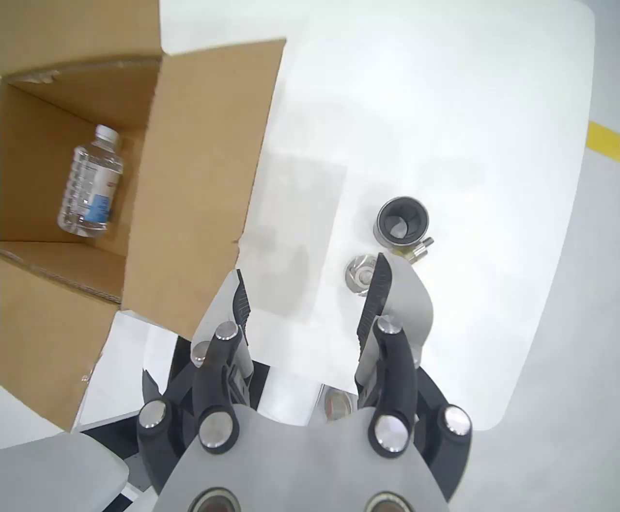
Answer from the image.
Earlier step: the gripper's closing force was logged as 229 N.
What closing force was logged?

229 N

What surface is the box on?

A white tabletop

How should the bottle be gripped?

Gently, around its middle

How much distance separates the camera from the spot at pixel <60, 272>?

~0.268 m

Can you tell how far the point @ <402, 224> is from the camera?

~0.300 m

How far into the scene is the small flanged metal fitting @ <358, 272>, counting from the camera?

~0.307 m

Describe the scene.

A two-fingered gripper is open above a white table. An open cardboard box on the left holds a clear plastic bottle with a white cap. To the right, a hollow cylindrical metal part and a small shiny round object sit on the table.

